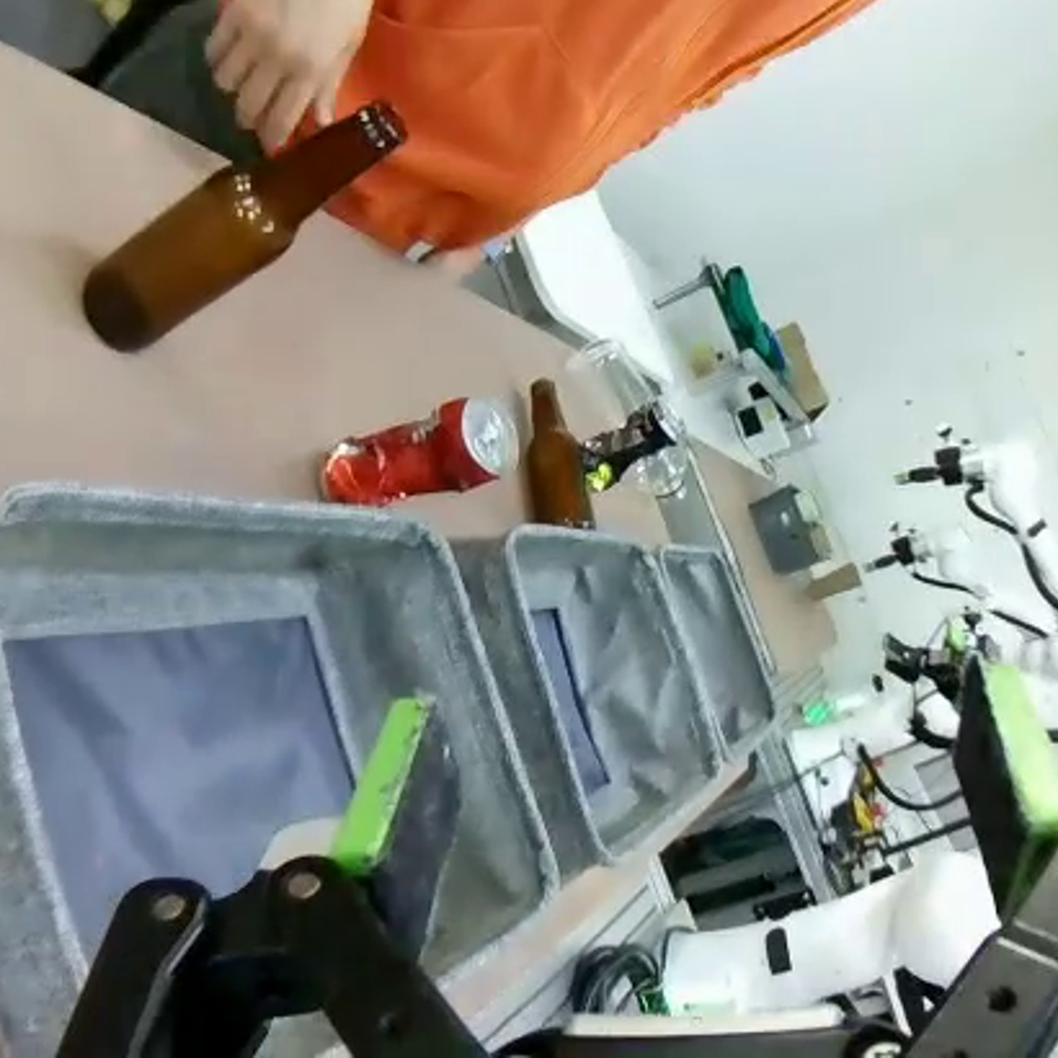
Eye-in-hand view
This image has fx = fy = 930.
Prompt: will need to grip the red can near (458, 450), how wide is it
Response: Roughly 44 millimetres.

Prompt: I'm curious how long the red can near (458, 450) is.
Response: It's about 129 millimetres long.

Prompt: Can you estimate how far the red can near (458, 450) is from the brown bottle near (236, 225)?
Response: Straight line: 184 millimetres.

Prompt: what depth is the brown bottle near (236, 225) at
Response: That's 421 millimetres.

